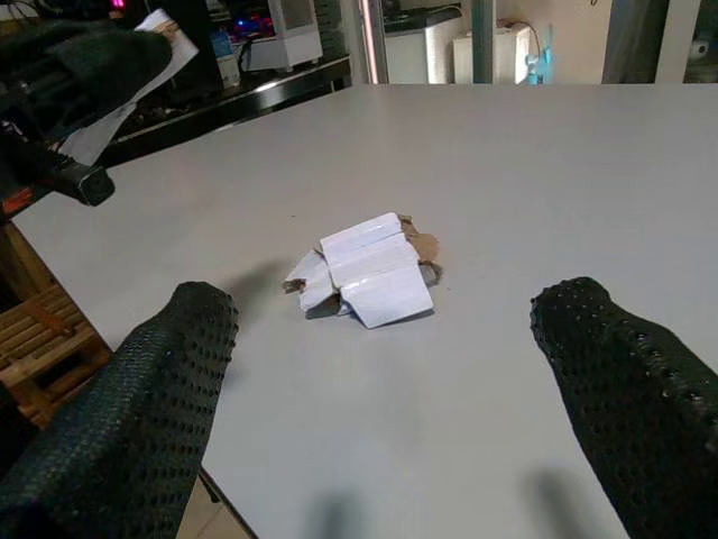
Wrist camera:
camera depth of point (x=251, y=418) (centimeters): 21.7
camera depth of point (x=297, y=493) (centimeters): 17.9
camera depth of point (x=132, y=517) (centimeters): 6.2
